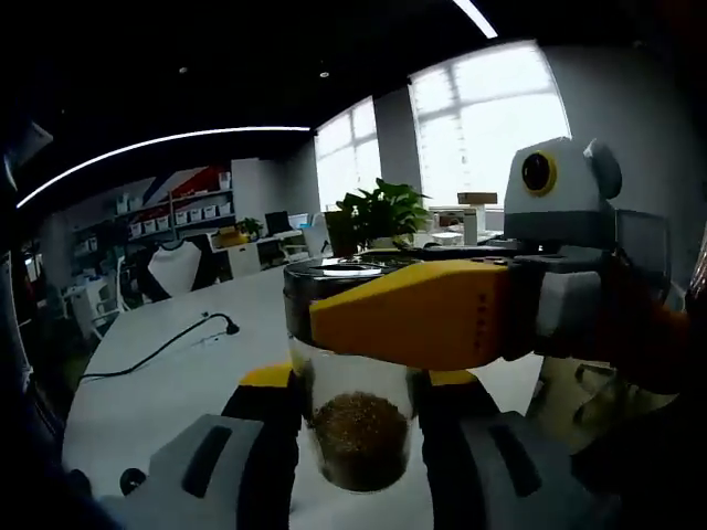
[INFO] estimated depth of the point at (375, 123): 2.837 m.
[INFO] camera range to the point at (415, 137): 2.377 m.
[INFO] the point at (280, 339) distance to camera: 0.475 m.
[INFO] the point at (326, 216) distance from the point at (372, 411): 1.157 m.
